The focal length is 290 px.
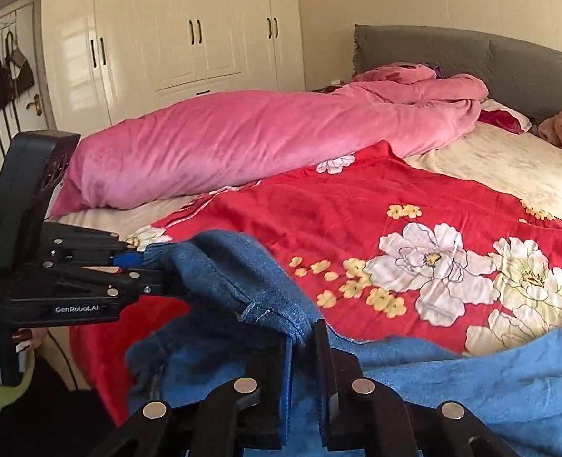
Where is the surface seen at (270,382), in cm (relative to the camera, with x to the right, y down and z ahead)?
(-0.4, 4.5, 7.8)

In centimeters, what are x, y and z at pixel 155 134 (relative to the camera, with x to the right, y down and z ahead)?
(-25.4, -19.3, 53.2)

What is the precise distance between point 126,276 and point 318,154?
20.47 inches

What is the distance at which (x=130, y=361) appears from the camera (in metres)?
0.228

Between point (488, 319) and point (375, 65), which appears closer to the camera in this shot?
point (488, 319)

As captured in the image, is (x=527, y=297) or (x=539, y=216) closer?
(x=527, y=297)

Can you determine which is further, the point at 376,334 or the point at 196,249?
the point at 376,334

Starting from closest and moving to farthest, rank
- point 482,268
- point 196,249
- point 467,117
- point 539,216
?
point 196,249, point 482,268, point 539,216, point 467,117

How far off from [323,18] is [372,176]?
2.535 metres

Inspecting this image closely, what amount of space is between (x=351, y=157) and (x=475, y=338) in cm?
49.0

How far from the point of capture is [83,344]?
0.851ft

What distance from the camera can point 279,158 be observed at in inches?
23.54

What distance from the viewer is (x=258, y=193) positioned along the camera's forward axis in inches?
19.72

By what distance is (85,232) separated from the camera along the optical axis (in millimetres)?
212

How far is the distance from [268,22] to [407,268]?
2.758m

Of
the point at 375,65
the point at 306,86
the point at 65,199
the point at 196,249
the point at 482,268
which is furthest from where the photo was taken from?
the point at 306,86

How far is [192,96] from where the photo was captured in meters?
2.103

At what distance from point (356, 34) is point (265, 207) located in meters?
2.256

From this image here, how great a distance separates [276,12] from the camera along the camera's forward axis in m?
2.227

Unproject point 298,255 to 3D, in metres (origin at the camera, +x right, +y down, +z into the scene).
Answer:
(0.022, 0.034, 0.371)

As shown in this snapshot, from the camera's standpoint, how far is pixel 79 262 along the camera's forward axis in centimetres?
18.7

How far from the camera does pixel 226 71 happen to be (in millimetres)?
2205
